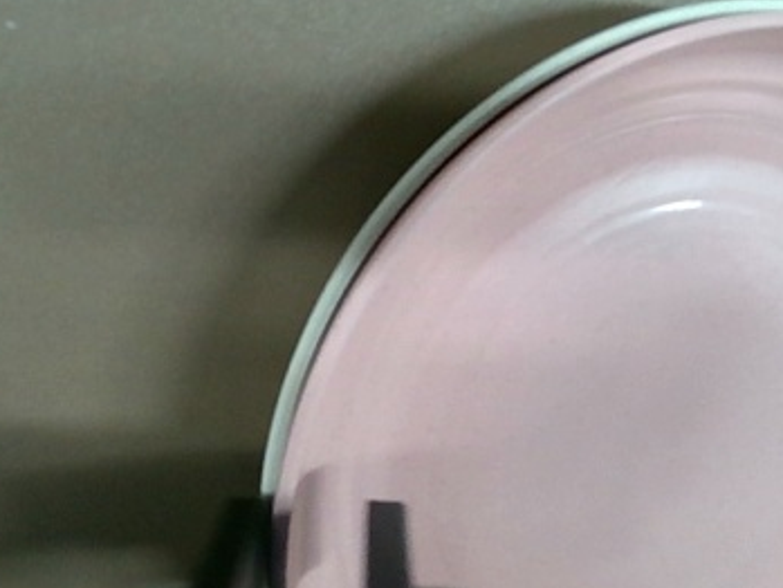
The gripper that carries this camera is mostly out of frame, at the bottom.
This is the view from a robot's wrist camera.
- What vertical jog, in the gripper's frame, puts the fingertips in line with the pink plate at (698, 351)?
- The up/down offset of the pink plate at (698, 351) from the tool axis, in the end effector's frame, is 3.8 cm up.
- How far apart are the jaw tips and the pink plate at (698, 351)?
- Measured from the fingertips, the pink plate at (698, 351) is 9.6 cm away.
